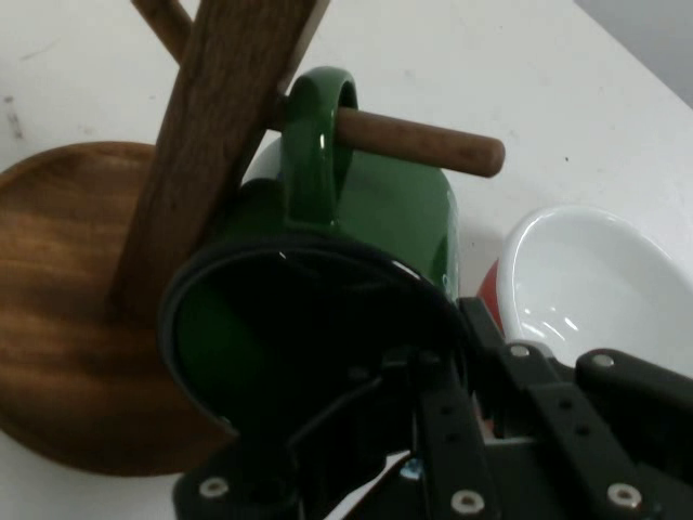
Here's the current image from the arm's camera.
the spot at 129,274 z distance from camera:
23.2 cm.
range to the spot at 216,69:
15.5 cm.
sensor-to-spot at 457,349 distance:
16.6 cm.
